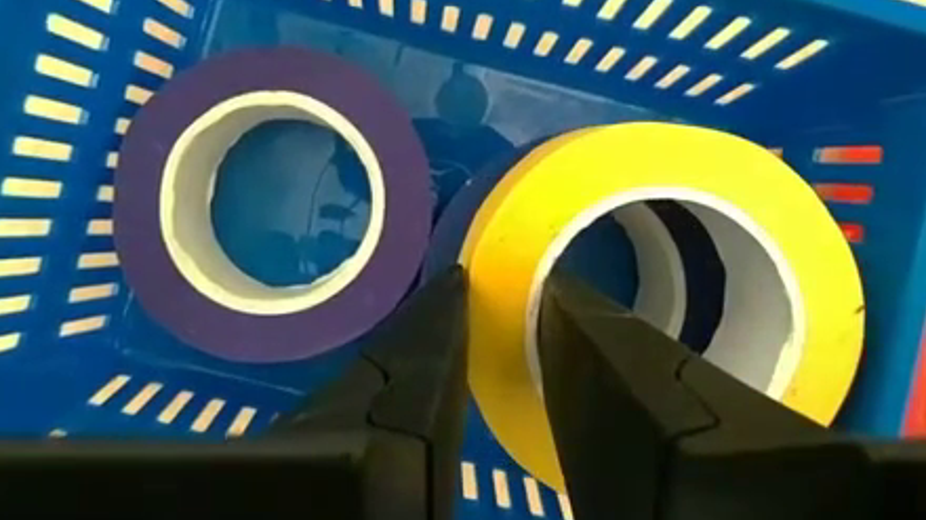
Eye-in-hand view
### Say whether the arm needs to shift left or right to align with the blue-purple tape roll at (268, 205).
Left.

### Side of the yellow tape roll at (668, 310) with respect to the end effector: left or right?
Right.

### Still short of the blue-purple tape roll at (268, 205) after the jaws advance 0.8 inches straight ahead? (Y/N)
Y.

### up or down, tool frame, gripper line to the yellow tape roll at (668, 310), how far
Down by 0.5 inches.

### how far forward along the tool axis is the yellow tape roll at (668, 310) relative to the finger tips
Approx. 0.7 inches.

